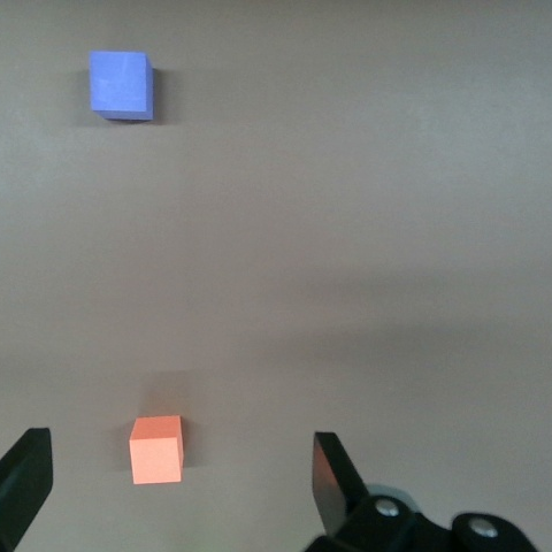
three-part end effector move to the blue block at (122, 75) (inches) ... left by 3.4, up by 9.4 and forward by 13.3
